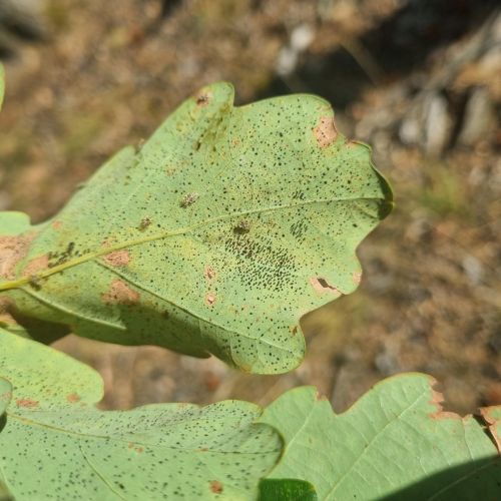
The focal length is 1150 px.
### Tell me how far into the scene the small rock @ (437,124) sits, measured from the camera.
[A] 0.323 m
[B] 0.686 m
[B]

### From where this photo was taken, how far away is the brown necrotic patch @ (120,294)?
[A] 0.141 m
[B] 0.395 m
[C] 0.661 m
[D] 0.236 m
[D]

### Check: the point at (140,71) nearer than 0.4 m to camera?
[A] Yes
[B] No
[B]

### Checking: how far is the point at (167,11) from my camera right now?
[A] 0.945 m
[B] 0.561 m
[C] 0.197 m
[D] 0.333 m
[A]

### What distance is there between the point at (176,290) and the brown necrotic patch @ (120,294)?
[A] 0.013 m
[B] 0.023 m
[A]

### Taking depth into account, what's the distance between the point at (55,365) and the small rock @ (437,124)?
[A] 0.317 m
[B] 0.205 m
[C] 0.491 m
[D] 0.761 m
[C]

